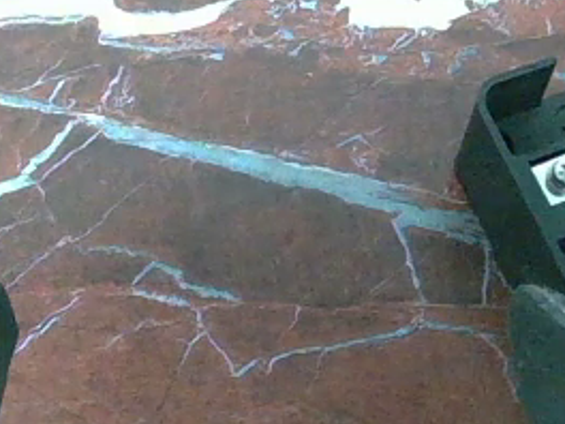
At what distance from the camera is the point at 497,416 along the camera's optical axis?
181 millimetres

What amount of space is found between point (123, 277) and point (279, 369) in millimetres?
42

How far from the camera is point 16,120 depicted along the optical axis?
209mm

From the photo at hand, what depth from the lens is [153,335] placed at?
189 mm

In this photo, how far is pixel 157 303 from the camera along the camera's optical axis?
0.628 ft

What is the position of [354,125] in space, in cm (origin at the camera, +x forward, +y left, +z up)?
(20.7, -1.8, 2.1)

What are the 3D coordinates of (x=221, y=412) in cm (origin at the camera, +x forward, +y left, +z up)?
(18.2, 1.3, -4.3)

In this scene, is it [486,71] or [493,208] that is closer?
[493,208]

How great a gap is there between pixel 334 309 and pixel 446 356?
2.6 centimetres

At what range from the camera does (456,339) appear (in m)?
0.187

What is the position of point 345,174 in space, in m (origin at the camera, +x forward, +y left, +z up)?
(0.202, -0.015, 0.009)

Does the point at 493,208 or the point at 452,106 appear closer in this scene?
the point at 493,208

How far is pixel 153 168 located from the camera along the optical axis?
0.204 meters

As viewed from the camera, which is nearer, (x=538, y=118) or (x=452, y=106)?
(x=538, y=118)

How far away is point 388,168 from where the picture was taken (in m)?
0.202

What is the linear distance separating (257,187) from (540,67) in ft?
0.228

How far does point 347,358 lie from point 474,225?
1.70 inches

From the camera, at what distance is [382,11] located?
0.717 feet

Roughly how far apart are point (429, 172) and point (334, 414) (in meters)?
0.061

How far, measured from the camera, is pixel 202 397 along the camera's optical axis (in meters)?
0.184

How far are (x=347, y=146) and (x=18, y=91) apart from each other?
85mm
